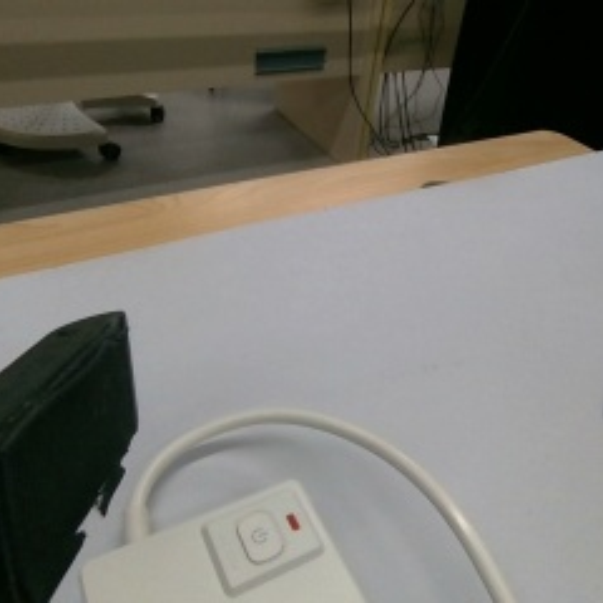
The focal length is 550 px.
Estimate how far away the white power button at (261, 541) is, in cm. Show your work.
Actual size: about 1.6 cm
Edge pixels: (251, 516), (269, 558)
Size in the image = sqrt((269 - 251)^2 + (558 - 516)^2) = 46 px
Distance = focal length * actual size / size in the image = 550 * 1.6 / 46 = 19.1 cm
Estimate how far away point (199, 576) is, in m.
0.188
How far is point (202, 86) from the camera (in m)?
1.420
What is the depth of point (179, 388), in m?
0.282
